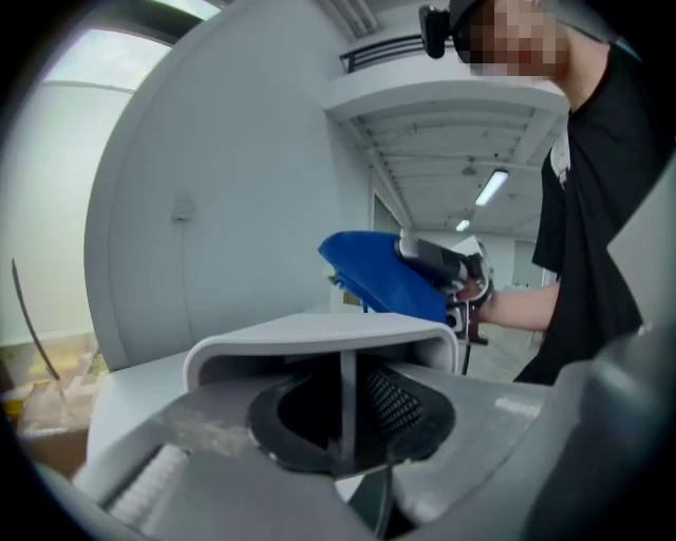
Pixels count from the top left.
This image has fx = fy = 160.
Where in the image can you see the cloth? (385,276)
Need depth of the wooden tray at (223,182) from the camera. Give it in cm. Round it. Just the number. Not in view
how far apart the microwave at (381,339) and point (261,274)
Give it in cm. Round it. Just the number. No microwave visible
